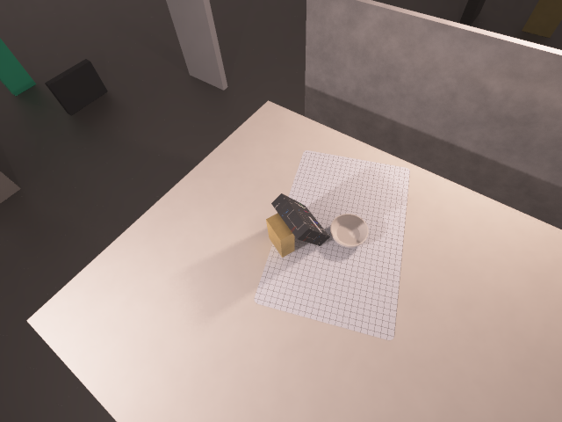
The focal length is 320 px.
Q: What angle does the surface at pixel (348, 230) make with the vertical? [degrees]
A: 90°
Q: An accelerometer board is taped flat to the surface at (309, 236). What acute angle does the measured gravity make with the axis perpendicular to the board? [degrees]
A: 90°
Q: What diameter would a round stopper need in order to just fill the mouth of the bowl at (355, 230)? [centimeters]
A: 8.0cm
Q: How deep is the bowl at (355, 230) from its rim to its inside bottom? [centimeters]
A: 1.9cm
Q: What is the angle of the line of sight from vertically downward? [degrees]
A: 33°
